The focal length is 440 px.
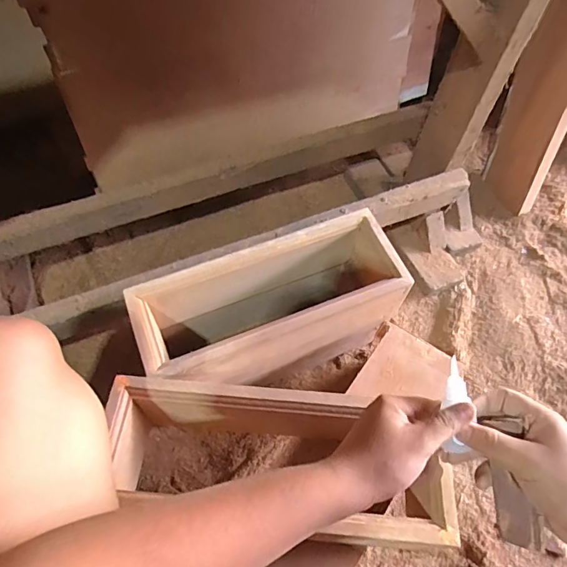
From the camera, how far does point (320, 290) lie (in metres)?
0.827

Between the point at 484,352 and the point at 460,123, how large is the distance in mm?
428

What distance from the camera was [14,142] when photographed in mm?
960

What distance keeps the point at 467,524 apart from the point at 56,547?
64.0 cm

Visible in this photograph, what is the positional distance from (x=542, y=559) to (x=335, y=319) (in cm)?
50.1

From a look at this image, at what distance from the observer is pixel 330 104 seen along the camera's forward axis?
0.905 m

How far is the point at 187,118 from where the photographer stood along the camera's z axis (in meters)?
0.805

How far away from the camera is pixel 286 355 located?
0.665m

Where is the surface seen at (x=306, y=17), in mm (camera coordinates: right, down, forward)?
(41, -479, 785)

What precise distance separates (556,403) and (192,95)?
872 millimetres

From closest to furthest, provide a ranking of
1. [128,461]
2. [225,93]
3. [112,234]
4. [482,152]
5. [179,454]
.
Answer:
[128,461] → [179,454] → [225,93] → [112,234] → [482,152]

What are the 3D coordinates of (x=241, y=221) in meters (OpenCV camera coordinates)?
(-0.092, -0.136, 0.955)

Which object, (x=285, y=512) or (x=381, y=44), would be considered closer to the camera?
(x=285, y=512)

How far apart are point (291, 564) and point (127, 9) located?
82.4 cm

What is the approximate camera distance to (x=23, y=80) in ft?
3.047

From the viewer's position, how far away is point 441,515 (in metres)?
0.455

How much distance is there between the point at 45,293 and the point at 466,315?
829 millimetres

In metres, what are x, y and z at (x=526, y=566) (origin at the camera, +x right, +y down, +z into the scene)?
(0.372, 0.433, 0.667)

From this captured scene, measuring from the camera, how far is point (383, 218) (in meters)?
0.746

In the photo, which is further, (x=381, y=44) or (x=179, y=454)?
(x=381, y=44)

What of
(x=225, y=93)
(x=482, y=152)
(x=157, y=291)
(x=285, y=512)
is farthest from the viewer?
(x=482, y=152)

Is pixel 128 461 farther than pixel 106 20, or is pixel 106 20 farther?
pixel 106 20

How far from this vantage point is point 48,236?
704 mm
